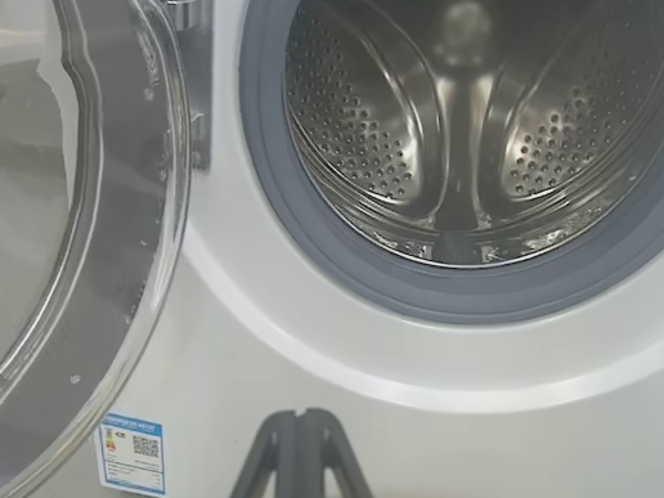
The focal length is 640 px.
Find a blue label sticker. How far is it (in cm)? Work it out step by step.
Position in the image: (133, 436)
Edges: (99, 454), (162, 454)
Size in pixels = 162 - 99 = 63 px
Real size: about 6.2 cm
Distance from the camera = focal length * real size / size in pixels = 640 * 6.2 / 63 = 63.0 cm
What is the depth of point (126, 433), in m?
0.577
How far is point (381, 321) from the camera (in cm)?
49.9
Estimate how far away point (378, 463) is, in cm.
55.6
